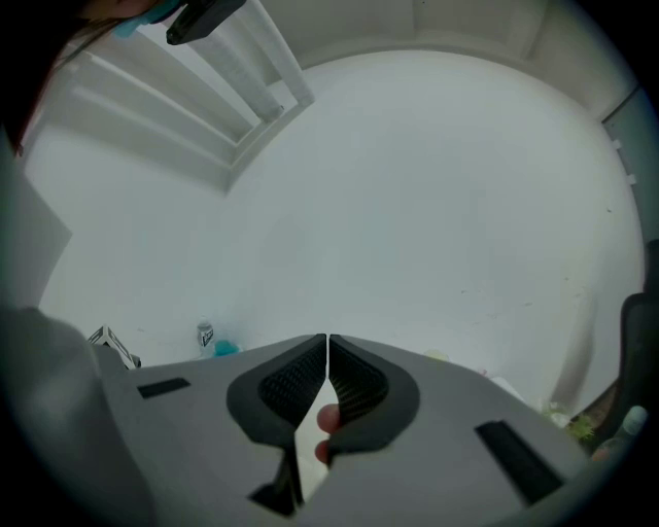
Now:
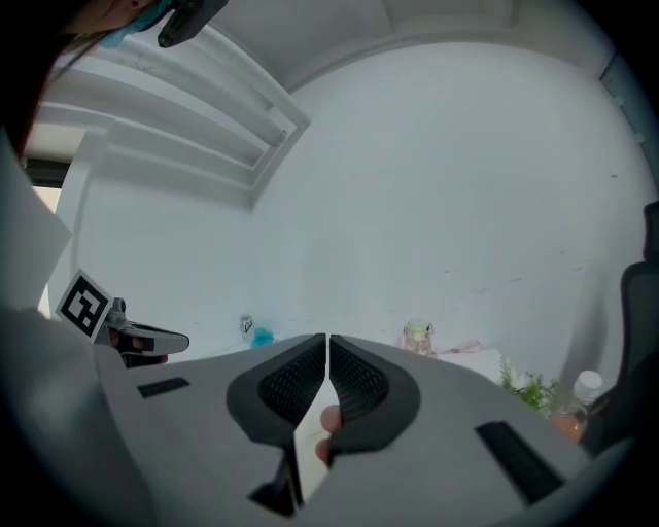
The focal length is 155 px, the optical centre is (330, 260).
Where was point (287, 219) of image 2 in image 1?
[269, 207]
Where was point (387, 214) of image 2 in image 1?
[401, 214]
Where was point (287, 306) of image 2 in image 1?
[258, 317]
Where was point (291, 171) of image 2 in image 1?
[283, 150]
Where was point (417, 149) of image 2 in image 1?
[439, 146]
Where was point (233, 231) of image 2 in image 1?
[199, 214]
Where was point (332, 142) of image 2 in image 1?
[337, 123]
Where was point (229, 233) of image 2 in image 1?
[194, 216]
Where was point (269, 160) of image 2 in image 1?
[257, 136]
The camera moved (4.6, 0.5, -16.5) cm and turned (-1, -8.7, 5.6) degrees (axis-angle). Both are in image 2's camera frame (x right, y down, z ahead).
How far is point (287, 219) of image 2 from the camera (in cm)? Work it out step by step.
Same point in image 1: (269, 207)
Lens distortion: small
With the camera's turn undone = (269, 207) rotated by (1, 8.7, -5.6) degrees = (290, 211)
Shift in y = 211 - 219 = -8 px, too small to triangulate
Depth ~ 81.0 cm
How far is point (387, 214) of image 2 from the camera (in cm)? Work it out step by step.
Same point in image 1: (401, 214)
Lens distortion: small
With the camera's turn undone = (401, 214) rotated by (1, 8.7, -5.6) degrees = (427, 198)
Shift in x = 427 - 387 = 40 px
Pixels from centre = 427 - 330 = 97 px
Depth = (focal length * move right - pixels from centre * move ahead) / shift = (155 * 4.6 - 97 * (-16.5)) / 40 = (713 - (-1600.5)) / 40 = 2313.5 / 40 = 57.8 cm
